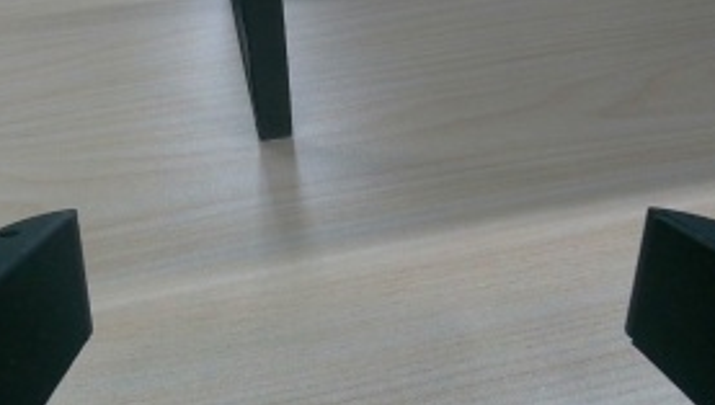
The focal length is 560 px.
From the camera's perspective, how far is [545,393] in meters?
0.124

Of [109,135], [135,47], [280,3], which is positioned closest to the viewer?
[280,3]

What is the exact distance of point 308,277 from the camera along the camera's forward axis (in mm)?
147

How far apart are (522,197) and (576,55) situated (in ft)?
0.325

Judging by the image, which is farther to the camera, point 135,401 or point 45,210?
point 45,210

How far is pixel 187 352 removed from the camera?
0.423 ft

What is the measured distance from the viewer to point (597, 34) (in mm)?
254

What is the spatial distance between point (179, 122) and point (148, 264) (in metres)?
0.071

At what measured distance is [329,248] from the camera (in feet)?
0.508

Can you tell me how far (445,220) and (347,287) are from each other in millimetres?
37

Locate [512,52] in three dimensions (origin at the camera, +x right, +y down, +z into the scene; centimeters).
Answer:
(6.5, -6.4, 24.2)

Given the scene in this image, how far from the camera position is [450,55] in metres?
0.240

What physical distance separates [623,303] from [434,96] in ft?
0.338

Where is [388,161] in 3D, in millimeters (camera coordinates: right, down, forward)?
(10, -14, 184)

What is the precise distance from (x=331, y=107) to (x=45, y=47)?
0.484 ft

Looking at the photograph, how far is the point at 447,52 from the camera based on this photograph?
0.242 metres

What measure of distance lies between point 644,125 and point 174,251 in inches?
6.37

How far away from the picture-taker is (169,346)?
0.130 metres

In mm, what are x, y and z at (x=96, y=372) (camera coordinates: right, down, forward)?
(-59, 39, 124)

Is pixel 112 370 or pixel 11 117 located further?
pixel 11 117

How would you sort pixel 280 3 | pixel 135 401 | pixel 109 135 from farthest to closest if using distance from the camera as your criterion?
pixel 109 135 → pixel 280 3 → pixel 135 401

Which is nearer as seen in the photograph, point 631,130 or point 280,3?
point 280,3

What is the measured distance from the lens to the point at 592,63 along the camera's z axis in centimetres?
23.5
